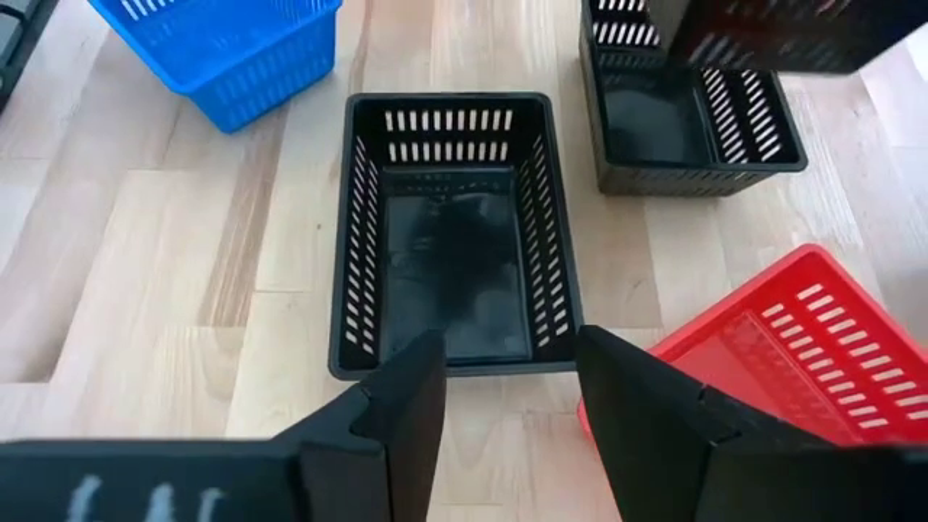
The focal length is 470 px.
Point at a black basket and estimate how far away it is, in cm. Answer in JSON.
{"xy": [456, 260], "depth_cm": 27.4}
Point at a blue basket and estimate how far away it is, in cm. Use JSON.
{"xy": [237, 79], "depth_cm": 26.4}
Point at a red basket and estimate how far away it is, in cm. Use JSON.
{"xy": [798, 345], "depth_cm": 25.1}
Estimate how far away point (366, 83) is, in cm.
32.4
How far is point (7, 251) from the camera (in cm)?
26.4
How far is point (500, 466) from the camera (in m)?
0.231
